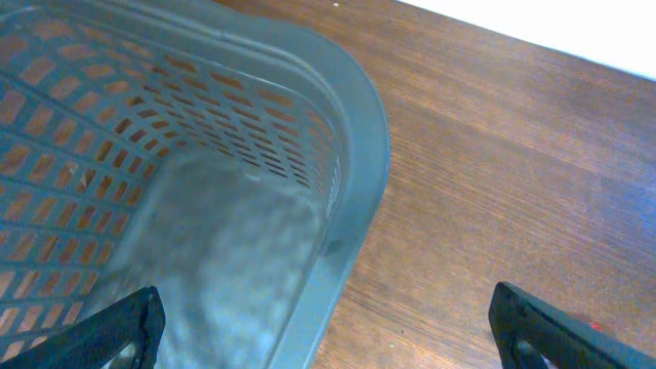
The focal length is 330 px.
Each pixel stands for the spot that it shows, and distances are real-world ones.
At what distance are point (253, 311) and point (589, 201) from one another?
1.408 ft

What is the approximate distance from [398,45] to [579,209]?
12.61 inches

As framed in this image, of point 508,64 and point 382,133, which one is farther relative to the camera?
point 508,64

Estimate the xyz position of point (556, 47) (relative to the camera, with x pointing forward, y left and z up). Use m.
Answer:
(0.454, -0.313, 0.190)

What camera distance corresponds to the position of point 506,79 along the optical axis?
452 mm

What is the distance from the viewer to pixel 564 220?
15.94 inches

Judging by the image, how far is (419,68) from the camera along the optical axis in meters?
0.47

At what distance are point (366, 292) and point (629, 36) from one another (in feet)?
1.46

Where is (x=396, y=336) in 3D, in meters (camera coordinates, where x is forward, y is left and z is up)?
(0.391, -0.079, -0.179)

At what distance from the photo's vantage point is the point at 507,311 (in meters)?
0.09

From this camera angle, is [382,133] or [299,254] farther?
[299,254]

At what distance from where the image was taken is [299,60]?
15.5 cm

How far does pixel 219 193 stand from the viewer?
0.42 meters

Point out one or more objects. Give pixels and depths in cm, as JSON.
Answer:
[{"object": "grey basket", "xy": [359, 154], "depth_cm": 14.3}]

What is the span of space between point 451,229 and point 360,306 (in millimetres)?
148

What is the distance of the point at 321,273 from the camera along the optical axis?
13.5 centimetres

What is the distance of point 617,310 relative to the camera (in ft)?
1.24

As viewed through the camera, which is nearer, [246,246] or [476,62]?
[246,246]
